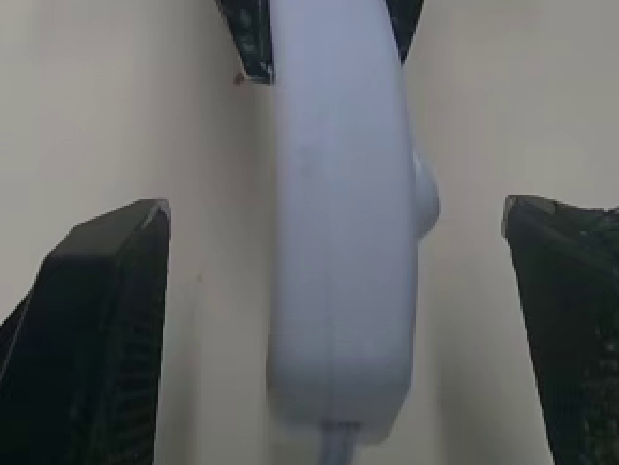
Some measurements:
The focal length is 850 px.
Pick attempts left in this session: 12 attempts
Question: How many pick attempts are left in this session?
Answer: There are 12 attempts left in this session.

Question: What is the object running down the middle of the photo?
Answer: It is a long, smooth, pale object with a rounded bump on its right side and a thin cord-like piece at its lower end.

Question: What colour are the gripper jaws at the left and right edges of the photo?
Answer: The gripper jaws are black.

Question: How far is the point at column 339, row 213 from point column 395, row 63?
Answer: 2.0 cm

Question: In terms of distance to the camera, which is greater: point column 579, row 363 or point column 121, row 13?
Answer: point column 121, row 13

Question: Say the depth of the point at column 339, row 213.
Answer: 7.6 cm

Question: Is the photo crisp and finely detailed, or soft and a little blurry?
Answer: The photo is soft and a little blurry.

